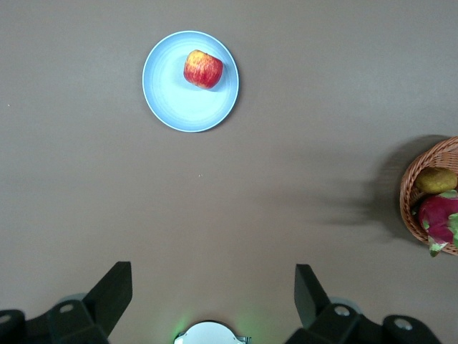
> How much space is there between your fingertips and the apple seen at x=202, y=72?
43.7 cm.
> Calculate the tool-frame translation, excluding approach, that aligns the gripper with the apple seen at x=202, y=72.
Left 4.3 cm; up 22.3 cm.
